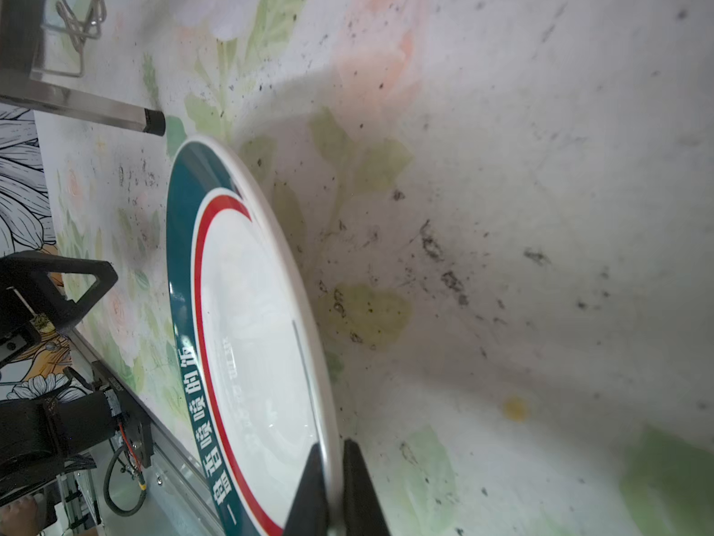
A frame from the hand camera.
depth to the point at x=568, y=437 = 9.8 cm
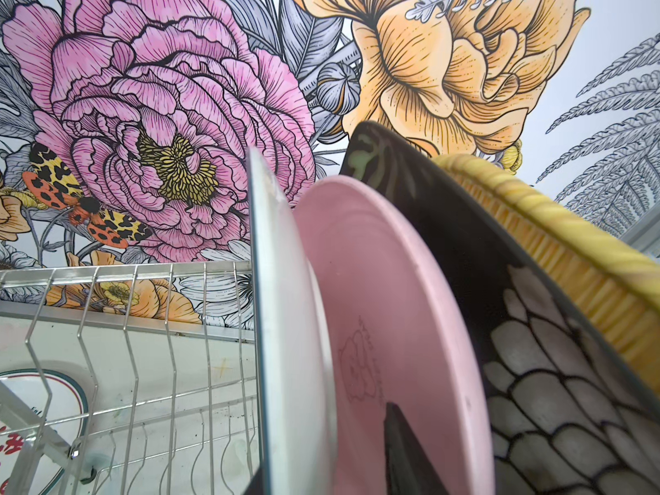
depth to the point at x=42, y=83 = 31.6 cm
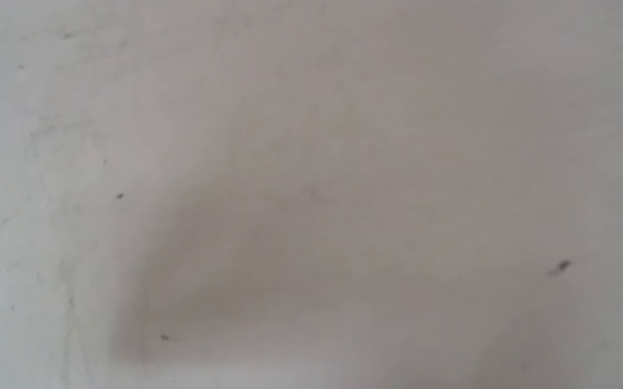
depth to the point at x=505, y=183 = 10.2 cm
